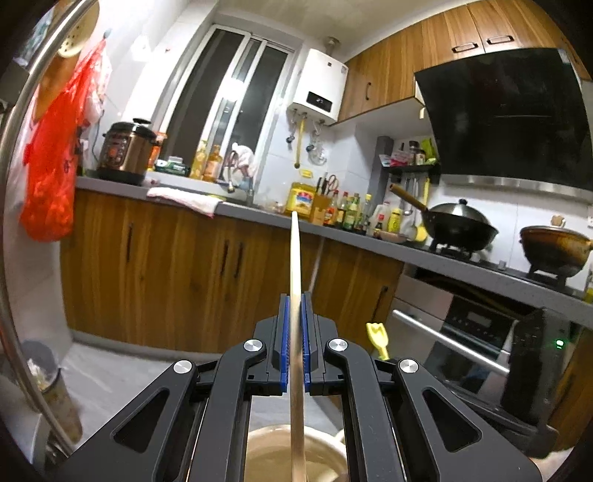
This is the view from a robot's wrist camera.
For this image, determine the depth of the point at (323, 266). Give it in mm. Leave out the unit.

1026

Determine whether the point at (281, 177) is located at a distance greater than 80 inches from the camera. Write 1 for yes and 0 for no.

0

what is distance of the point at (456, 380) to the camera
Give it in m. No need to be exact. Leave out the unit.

0.40

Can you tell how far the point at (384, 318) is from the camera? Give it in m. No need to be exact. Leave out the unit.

0.66

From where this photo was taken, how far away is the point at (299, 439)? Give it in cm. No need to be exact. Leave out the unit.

8

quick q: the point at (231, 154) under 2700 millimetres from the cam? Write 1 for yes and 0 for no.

1

